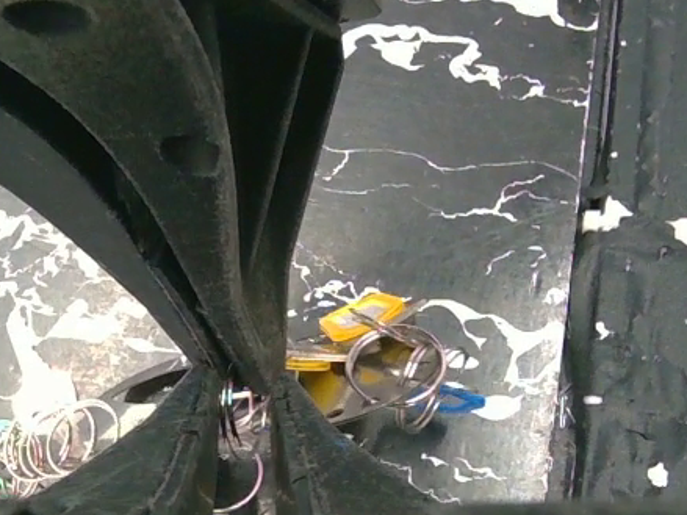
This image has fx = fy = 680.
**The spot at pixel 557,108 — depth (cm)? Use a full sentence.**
The spot at pixel 557,108 has a depth from the camera of 28.9 centimeters.

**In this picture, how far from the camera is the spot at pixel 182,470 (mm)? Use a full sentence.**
The camera is separated from the spot at pixel 182,470 by 84 millimeters.

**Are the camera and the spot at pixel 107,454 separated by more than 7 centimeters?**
yep

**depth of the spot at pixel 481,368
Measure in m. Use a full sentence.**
The camera sees the spot at pixel 481,368 at a depth of 0.246 meters.

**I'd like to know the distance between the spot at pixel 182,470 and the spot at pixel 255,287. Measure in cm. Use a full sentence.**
A string stretched from the spot at pixel 182,470 to the spot at pixel 255,287 would measure 5.6 centimeters.

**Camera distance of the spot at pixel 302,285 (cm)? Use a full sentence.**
The spot at pixel 302,285 appears at a camera distance of 26.4 centimeters.

